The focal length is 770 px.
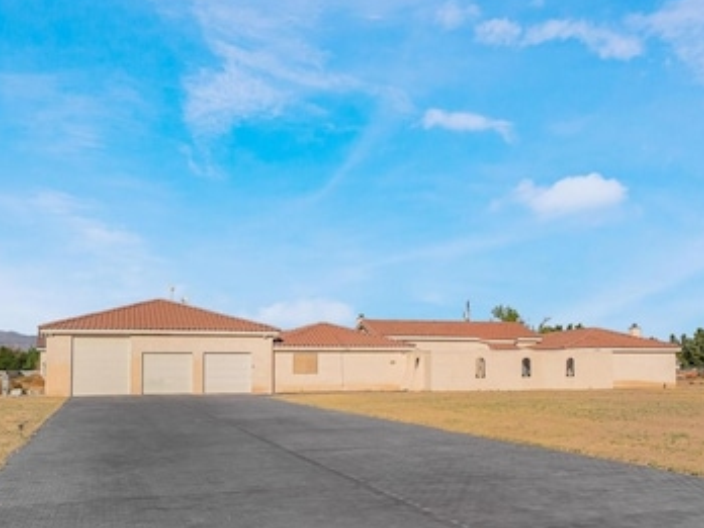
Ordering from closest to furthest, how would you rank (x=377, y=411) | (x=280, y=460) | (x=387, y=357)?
(x=280, y=460)
(x=377, y=411)
(x=387, y=357)

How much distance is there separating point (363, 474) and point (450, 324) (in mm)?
47866

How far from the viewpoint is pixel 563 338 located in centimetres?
5486

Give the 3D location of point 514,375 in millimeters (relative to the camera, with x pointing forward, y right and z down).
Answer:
(51937, 11213, 7724)

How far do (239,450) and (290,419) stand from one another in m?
8.43

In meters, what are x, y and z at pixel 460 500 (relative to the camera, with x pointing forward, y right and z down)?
(9.75, 1.40, 3.09)

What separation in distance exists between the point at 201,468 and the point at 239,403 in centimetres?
2134

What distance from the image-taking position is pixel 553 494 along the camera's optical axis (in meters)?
10.1

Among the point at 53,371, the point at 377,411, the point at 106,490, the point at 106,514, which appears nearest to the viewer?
the point at 106,514

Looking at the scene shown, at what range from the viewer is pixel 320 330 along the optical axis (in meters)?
50.3

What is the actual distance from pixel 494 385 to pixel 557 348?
225 inches

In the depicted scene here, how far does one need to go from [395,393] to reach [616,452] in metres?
31.7

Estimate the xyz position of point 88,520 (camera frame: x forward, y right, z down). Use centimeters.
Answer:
(904, -300, 297)

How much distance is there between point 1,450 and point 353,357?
32628 millimetres

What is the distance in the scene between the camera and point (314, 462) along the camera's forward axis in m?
13.9

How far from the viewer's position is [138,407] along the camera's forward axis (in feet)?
104

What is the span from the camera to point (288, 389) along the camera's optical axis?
4670 cm

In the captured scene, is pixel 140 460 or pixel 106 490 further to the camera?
pixel 140 460

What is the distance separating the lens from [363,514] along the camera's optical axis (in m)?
8.95

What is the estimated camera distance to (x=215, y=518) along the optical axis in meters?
8.95

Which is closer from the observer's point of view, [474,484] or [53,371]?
[474,484]

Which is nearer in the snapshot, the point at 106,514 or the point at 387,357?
the point at 106,514

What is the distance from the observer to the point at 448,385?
50.0 metres
